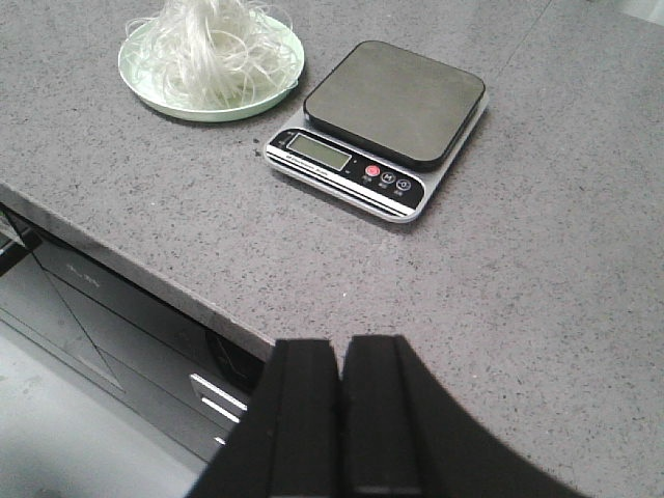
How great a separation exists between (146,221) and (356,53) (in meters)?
0.26

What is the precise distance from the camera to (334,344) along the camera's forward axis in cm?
35.5

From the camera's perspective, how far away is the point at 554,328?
37.4 cm

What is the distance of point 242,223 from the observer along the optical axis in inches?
16.34

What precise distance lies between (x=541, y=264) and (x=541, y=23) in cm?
38.1

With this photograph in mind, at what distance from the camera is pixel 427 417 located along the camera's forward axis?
3.24 inches

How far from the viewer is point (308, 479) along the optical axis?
0.234 ft

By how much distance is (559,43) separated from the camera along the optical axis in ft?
2.02

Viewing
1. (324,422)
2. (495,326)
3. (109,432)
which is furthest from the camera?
(109,432)

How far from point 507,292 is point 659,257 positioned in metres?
0.14

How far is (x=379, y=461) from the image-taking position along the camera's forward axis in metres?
0.08

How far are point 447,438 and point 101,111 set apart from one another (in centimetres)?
49.6

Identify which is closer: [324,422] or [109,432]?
[324,422]

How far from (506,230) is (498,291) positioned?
0.06m

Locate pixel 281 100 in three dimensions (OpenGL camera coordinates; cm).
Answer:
(-4.6, 13.5, -50.5)

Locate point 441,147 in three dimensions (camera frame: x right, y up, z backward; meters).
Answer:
(0.096, 0.076, -0.434)

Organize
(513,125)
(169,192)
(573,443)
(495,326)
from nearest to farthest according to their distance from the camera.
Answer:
(573,443) → (495,326) → (169,192) → (513,125)

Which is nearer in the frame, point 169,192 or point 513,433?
point 513,433

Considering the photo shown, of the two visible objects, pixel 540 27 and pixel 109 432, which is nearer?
pixel 540 27

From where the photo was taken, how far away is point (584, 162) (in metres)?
0.49

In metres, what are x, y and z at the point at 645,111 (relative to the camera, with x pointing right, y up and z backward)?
(0.334, 0.132, -0.543)

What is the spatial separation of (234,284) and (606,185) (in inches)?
13.62

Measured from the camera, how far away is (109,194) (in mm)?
425
